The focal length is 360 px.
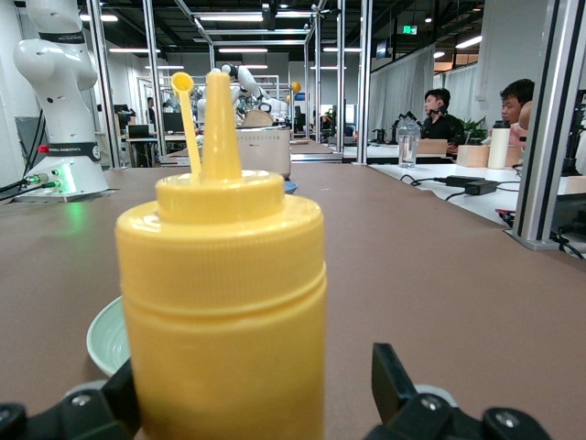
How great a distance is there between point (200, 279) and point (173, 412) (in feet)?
0.136

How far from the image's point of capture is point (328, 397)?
0.255 meters

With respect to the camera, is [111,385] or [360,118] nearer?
[111,385]

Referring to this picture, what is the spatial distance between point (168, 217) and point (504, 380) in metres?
0.290

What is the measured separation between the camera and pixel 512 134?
1.632m

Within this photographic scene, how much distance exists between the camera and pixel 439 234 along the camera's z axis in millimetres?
628

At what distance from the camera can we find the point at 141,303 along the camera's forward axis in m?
0.090

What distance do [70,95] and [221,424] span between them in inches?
42.37

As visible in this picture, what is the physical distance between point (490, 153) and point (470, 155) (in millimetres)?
81

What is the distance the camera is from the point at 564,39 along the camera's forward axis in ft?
1.608

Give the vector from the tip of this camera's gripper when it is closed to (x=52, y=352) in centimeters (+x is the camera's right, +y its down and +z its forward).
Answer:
(-20.2, 5.5, 14.4)

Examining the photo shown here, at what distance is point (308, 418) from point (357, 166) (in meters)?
1.549

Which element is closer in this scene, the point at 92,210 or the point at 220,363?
the point at 220,363

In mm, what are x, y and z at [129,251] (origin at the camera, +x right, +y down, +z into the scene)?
(-41, 8, 88)

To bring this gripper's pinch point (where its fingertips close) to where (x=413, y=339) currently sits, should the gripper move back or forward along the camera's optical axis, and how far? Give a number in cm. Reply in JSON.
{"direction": "forward", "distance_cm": 15.9}

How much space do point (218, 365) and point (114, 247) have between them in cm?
56.0

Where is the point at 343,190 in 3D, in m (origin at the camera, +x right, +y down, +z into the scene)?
(0.143, -0.092, 1.044)

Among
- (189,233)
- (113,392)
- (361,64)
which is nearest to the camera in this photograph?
(189,233)

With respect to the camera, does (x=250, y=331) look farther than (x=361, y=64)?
No

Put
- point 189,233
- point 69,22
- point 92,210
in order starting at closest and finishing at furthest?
1. point 189,233
2. point 92,210
3. point 69,22

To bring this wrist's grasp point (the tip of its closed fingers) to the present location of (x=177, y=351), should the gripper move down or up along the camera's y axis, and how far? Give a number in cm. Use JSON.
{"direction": "up", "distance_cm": 2.7}

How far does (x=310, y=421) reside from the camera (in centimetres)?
10.4

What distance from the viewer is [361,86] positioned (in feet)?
5.571

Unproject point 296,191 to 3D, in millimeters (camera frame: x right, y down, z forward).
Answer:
(3, -89, 1036)

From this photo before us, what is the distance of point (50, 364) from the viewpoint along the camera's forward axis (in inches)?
11.53

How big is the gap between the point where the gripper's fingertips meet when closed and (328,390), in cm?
12.3

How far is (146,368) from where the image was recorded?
3.80 inches
